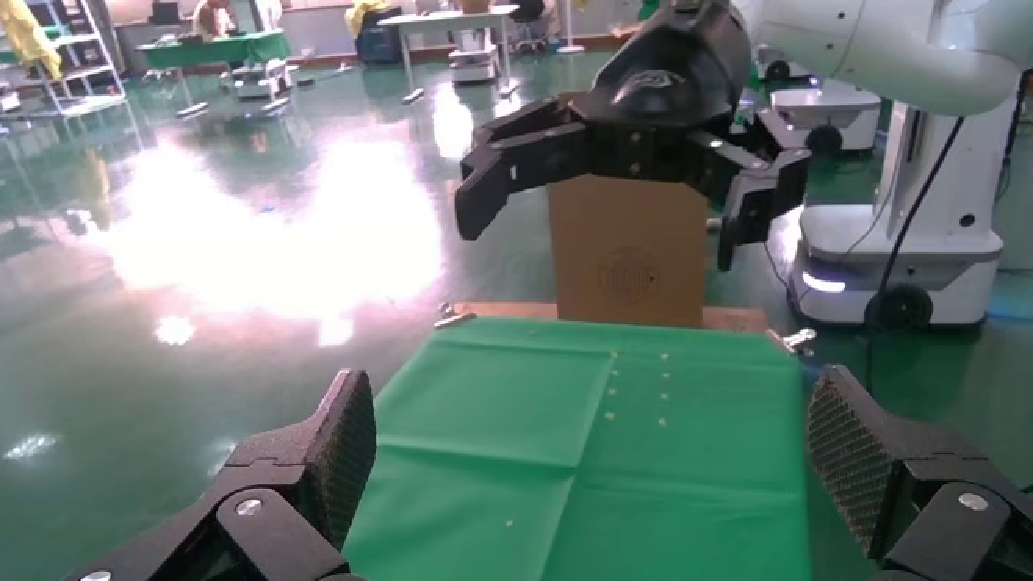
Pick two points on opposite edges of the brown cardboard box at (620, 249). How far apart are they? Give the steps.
True size ≈ 42.2 cm
Opposite edges: (553, 246), (701, 254)
Size in pixels = √((701 - 553)² + (254 - 246)²) = 148 px
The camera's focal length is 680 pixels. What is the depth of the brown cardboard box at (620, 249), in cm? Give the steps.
Depth = focal length · true size / size in pixels = 680 · 42.2 / 148 = 193.9 cm
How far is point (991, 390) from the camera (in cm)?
206.9
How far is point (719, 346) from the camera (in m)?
1.120
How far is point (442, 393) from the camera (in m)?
1.029
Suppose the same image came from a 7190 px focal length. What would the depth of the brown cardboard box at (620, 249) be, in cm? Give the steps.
Depth = focal length · true size / size in pixels = 7190 · 42.2 / 148 = 2050.1 cm
